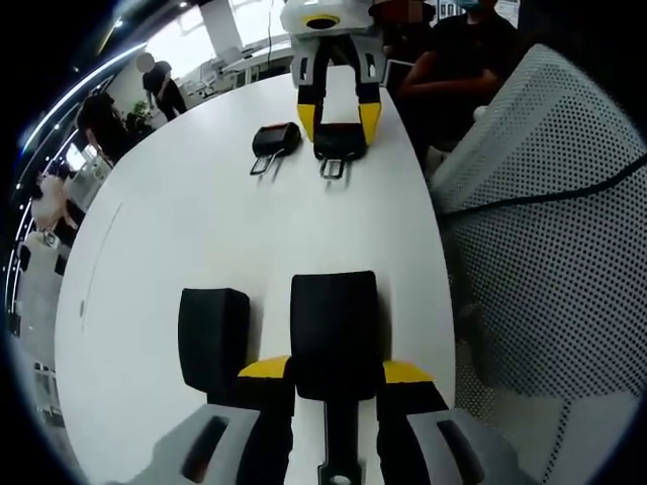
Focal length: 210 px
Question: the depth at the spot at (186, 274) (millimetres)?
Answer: 172

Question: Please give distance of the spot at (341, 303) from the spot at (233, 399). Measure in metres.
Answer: 0.069

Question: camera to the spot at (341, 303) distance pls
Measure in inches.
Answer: 4.2

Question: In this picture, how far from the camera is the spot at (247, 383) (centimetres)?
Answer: 7.4

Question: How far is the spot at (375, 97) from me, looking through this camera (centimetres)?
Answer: 16.4

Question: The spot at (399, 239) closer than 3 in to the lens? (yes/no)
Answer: No.

